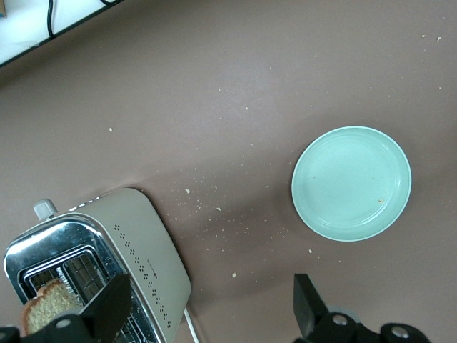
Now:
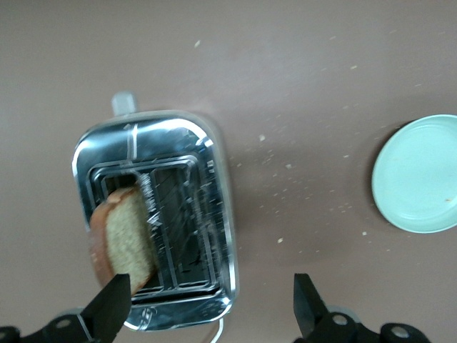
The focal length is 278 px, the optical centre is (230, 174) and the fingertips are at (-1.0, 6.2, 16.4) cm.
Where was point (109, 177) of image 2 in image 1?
[34, 276]
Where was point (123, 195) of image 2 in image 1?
[45, 289]
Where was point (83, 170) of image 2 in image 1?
[13, 276]
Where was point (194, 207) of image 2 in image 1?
[103, 284]
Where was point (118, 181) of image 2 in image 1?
[45, 275]
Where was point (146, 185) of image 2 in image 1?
[62, 276]
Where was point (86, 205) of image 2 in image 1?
[23, 301]
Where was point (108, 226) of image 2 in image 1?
[31, 319]
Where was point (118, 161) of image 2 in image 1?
[35, 263]
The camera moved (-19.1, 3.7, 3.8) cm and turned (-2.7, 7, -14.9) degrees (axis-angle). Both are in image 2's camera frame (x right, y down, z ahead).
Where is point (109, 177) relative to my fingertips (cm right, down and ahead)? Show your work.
In image 1: (34, 276)
Lens distortion: small
With the camera's turn undone = (34, 276) rotated by (2.7, -7, 14.9) degrees = (-40, 208)
Shift in x = -40 - 109 = -149 px
Pixels from centre = -40 - 230 = -270 px
Depth = (focal length * move right - pixels from centre * move ahead) / shift = (278 * (-19.1) - (-270) * 3.8) / (-149) = (-5309.8 - (-1026)) / (-149) = -4283.8 / (-149) = 28.8 cm
Right of the camera = (x - centre x) * depth / focal length = (109 - 230) * 28.8 / 278 = -12.5 cm
Down from the camera = (y - centre y) * depth / focal length = (177 - 174) * 28.8 / 278 = 0.3 cm
Offset = (right, down, depth) - fingertips = (-12.5, 0.3, 28.8) - (-1.0, 6.2, 16.4) = (-11.5, -5.9, 12.4) cm
Between the fingers? no
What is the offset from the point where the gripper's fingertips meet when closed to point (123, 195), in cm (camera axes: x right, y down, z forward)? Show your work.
In image 1: (45, 289)
Lens distortion: small
With the camera's turn undone = (45, 289) rotated by (2.7, -7, 14.9) degrees = (-30, 225)
Shift in x = -30 - 123 = -153 px
Pixels from centre = -30 - 230 = -260 px
Depth = (focal length * move right - pixels from centre * move ahead) / shift = (278 * (-19.1) - (-260) * 3.8) / (-153) = (-5309.8 - (-988)) / (-153) = -4321.8 / (-153) = 28.2 cm
Right of the camera = (x - centre x) * depth / focal length = (123 - 230) * 28.2 / 278 = -10.9 cm
Down from the camera = (y - centre y) * depth / focal length = (195 - 174) * 28.2 / 278 = 2.1 cm
Offset = (right, down, depth) - fingertips = (-10.9, 2.1, 28.2) - (-1.0, 6.2, 16.4) = (-9.9, -4.1, 11.8) cm
Between the fingers? no
